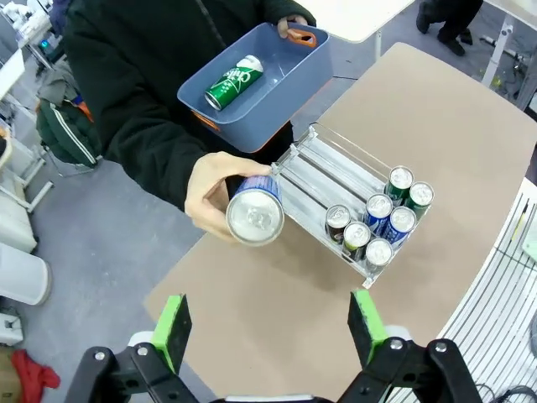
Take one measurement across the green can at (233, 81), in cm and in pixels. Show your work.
Real size ≈ 5.7 cm
Endpoints: (225, 72), (243, 92)
Size in pixels = √((243 - 225)² + (92 - 72)²) = 27 px
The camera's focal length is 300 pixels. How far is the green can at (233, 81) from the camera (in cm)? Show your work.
Depth = focal length × real size / size in pixels = 300 × 5.7 / 27 = 63.3 cm
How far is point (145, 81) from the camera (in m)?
0.566
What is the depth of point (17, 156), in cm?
224.7
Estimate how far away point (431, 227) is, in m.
0.655
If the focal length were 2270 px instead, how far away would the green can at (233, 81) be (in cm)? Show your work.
Depth = focal length × real size / size in pixels = 2270 × 5.7 / 27 = 479.2 cm
